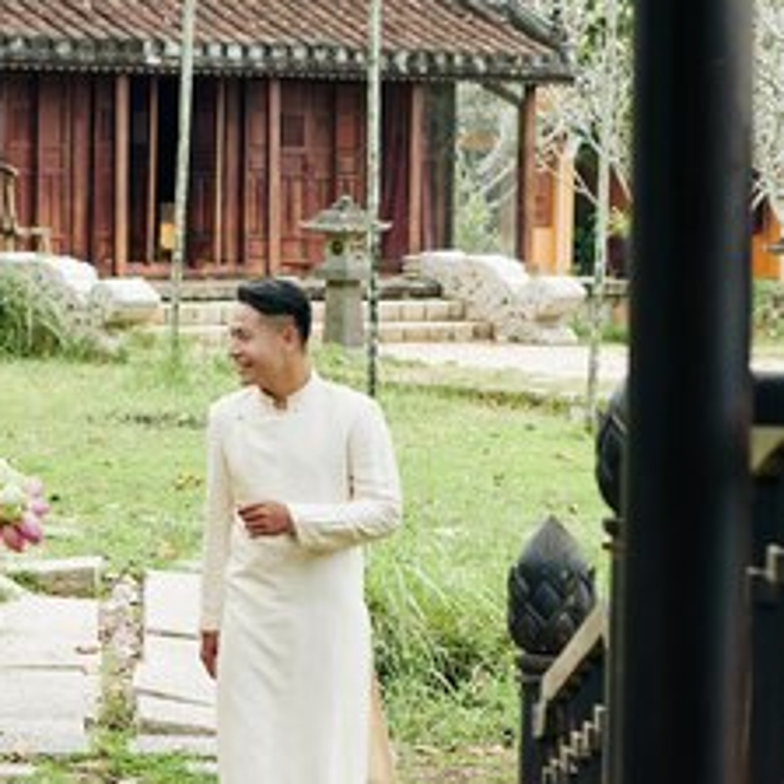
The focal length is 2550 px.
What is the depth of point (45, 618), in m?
9.86
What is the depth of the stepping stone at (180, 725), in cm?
843.0
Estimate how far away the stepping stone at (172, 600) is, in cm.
1006.6
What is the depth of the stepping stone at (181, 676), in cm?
902.3
